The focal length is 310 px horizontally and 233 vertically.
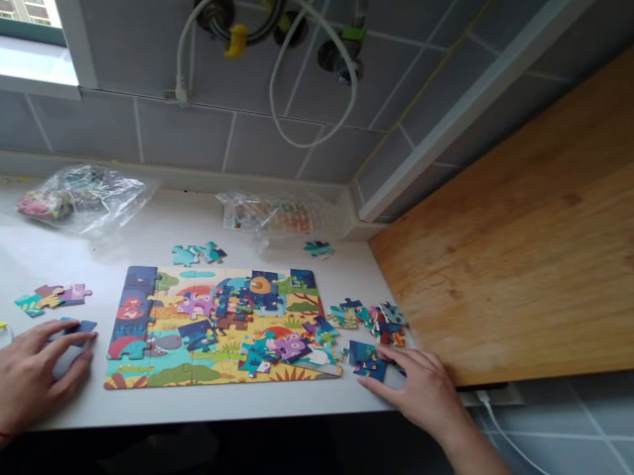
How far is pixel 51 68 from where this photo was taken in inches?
16.43

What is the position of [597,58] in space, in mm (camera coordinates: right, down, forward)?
(278, -238, 413)

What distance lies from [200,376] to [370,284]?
14.17 inches

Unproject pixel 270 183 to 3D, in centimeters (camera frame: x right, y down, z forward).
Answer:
(-9.7, -14.2, 64.7)

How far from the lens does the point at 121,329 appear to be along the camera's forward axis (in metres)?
0.373

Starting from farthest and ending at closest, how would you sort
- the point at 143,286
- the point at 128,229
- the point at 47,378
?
the point at 128,229 > the point at 143,286 > the point at 47,378

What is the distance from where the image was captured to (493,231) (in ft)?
1.536

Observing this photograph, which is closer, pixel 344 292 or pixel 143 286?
pixel 143 286

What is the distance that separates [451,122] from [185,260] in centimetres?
45.7

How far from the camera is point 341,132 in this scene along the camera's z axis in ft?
1.941

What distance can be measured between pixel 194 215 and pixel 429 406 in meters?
0.524

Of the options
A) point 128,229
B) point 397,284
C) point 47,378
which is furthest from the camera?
point 397,284

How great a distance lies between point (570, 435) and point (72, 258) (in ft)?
2.400

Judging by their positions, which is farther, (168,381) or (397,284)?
(397,284)

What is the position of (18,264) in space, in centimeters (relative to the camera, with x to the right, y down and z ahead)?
(-44.3, 4.9, 38.8)

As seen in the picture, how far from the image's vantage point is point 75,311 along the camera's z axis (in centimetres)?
37.0

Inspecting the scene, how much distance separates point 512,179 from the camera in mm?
469

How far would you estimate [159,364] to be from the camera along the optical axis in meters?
0.359

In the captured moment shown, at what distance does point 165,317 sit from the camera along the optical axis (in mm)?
410

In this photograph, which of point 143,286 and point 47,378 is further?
point 143,286

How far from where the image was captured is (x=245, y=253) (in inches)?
21.54

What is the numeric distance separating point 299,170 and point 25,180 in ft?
1.684

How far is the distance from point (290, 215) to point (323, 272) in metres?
0.152
